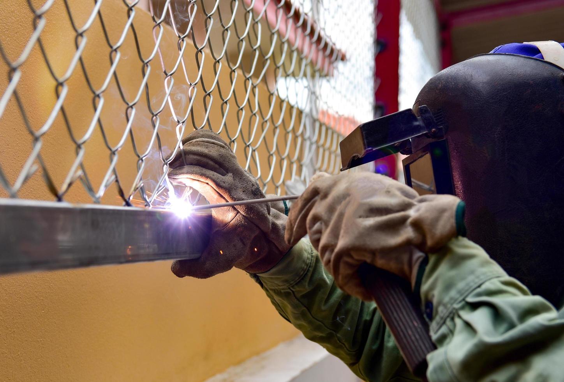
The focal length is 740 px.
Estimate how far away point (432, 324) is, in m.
0.763
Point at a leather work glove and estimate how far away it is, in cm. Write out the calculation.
Position in the image: (371, 225)
Endpoints: (287, 223), (463, 225)
Size in the image = √((463 - 287)² + (225 - 223)²) = 176 px
Real size ≈ 18.8 cm
Depth = focal length · real size / size in the image = 740 · 18.8 / 176 = 79.0 cm
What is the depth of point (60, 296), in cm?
100.3
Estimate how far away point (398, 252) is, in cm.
78.2
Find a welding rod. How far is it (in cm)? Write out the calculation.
Position in the image: (245, 202)
Endpoints: (191, 209), (299, 196)
Size in the image = √((299 - 191)² + (209 - 196)²) = 109 px
Real size ≈ 12.8 cm
Depth = focal length · real size / size in the image = 740 · 12.8 / 109 = 86.9 cm
